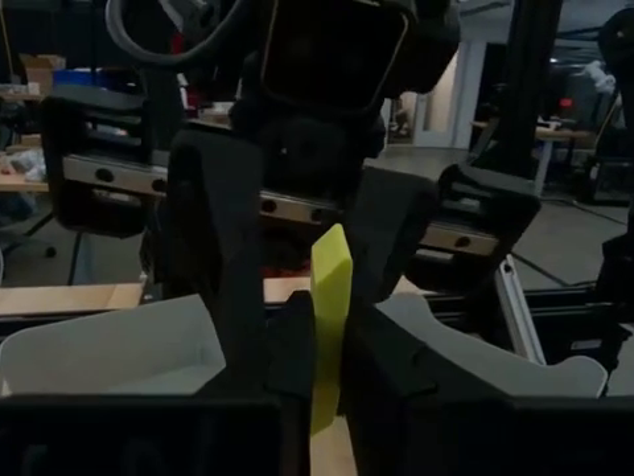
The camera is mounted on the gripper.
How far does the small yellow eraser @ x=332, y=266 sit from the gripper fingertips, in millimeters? I'd put it at 24 millimeters.
